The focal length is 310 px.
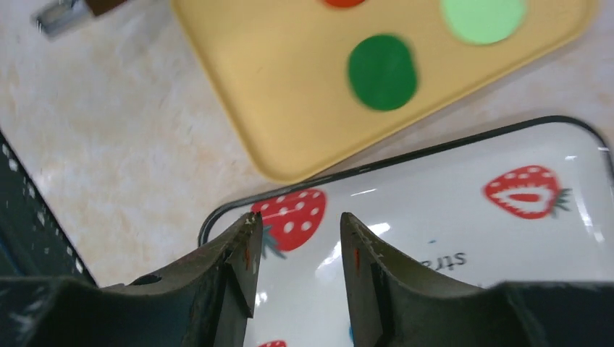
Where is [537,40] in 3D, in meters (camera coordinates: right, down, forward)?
(0.188, -0.110, 0.253)

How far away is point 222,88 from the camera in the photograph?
0.946ft

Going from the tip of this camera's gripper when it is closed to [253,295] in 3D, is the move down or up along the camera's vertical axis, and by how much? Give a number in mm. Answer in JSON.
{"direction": "down", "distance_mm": 31}

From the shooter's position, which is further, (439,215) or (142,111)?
(142,111)

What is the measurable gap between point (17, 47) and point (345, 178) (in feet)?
1.169

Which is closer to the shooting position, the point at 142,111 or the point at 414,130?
the point at 414,130

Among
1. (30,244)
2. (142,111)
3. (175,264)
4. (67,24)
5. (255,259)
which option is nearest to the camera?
(175,264)

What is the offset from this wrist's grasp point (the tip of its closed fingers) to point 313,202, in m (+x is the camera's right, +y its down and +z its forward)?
(0.010, 0.004, 0.139)

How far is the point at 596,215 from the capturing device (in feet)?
0.852

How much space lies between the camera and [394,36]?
265mm

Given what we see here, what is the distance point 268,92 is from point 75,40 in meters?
0.204

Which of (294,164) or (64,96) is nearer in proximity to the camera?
(294,164)

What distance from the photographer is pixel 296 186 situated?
0.287 meters

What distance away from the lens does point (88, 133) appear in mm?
313

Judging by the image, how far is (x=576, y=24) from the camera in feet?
0.814

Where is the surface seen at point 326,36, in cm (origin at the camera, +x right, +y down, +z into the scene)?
(1.7, -12.2, 27.4)

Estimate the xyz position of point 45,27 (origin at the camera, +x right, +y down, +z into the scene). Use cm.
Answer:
(-19.1, -10.8, 22.6)

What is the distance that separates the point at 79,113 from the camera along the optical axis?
0.313m

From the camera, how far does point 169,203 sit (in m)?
0.308

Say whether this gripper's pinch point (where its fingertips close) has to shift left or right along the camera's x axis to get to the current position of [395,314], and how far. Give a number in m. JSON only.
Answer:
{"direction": "right", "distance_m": 0.021}

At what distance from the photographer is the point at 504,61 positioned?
0.844 feet

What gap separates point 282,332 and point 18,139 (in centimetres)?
33.8

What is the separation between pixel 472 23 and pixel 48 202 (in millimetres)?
443

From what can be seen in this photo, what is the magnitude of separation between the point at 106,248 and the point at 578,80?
0.463 metres

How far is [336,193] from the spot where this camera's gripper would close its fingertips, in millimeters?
139

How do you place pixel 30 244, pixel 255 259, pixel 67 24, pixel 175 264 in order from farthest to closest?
pixel 30 244 → pixel 67 24 → pixel 255 259 → pixel 175 264

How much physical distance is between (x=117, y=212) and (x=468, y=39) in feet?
1.199
